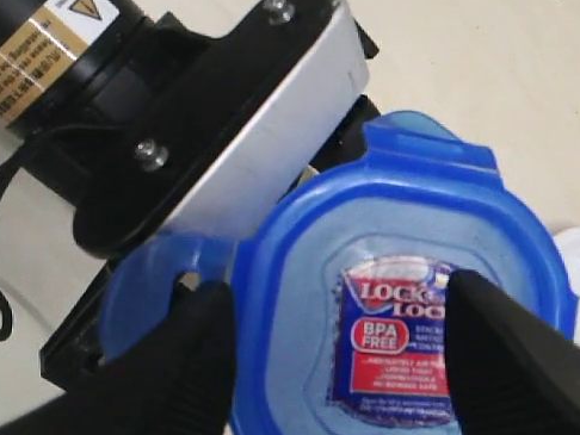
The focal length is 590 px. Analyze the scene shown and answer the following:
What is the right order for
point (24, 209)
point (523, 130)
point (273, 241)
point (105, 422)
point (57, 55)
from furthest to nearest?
point (523, 130), point (24, 209), point (57, 55), point (273, 241), point (105, 422)

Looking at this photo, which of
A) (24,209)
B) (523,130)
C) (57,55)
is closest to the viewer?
(57,55)

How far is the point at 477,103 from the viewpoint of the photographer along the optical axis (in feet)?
1.08

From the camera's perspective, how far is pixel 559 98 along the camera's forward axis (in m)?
0.34

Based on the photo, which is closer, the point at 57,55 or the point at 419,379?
the point at 419,379

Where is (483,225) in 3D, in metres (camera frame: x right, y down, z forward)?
(0.047, 0.002, 0.141)

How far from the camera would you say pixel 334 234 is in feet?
0.44

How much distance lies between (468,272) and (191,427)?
60 millimetres

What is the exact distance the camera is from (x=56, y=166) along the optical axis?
168mm

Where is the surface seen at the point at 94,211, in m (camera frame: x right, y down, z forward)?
(-0.043, -0.001, 0.132)

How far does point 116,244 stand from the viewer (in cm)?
12.4

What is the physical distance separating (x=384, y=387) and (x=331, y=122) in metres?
0.06

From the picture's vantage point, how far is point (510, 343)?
0.09 metres

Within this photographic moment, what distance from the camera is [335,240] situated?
0.438 ft

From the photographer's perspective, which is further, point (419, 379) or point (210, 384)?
point (419, 379)

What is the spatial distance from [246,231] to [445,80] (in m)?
0.23

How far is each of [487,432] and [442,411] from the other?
4.5cm

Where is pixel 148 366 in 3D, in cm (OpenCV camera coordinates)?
(-1.9, 2.0, 8.3)

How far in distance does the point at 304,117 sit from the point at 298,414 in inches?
2.63

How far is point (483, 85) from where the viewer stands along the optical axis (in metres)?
0.33

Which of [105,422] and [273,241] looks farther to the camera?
[273,241]

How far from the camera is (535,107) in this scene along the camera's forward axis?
335 mm

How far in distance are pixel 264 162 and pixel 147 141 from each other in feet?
0.09
